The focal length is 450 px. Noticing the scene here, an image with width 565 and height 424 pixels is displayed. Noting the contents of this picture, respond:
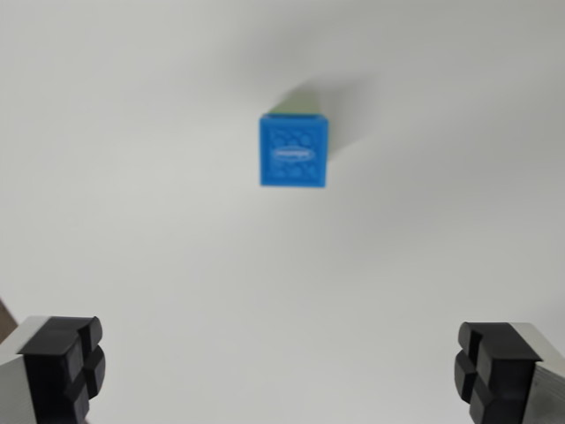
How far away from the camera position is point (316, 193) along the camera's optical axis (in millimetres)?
468

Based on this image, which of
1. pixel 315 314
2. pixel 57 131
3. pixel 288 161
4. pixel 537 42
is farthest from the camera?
pixel 315 314

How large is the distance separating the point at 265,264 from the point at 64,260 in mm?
220

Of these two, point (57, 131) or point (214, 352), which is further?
point (214, 352)

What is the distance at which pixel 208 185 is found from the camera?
0.47 meters

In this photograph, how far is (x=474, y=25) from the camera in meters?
0.42

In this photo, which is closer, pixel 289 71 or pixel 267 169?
pixel 267 169

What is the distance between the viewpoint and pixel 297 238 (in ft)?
1.59

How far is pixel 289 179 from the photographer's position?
0.36 m

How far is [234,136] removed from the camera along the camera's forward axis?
1.479 feet

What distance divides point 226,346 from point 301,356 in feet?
0.29

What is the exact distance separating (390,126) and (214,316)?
286mm

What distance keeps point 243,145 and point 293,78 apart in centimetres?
8.2

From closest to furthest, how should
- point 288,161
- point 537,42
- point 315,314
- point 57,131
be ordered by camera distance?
point 288,161
point 537,42
point 57,131
point 315,314

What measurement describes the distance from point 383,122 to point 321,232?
0.429ft

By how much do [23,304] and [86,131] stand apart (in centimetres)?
21.9

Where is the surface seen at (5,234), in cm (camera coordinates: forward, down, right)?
(48.6, 2.3, -30.7)

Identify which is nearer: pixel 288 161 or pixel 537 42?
pixel 288 161

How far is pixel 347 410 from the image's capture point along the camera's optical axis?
55.1 cm

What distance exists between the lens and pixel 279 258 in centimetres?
49.1

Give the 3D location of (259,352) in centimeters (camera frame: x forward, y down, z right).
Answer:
(52.8, 16.4, -3.5)

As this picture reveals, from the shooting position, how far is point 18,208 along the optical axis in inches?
18.78

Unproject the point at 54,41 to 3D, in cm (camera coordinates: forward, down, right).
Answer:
(42.5, -16.2, -22.2)
